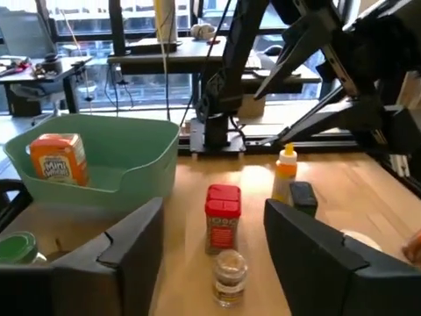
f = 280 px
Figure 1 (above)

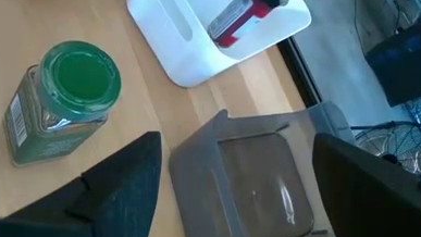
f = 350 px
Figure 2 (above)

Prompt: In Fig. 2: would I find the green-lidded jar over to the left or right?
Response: Left.

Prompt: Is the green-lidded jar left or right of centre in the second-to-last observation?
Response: Left.

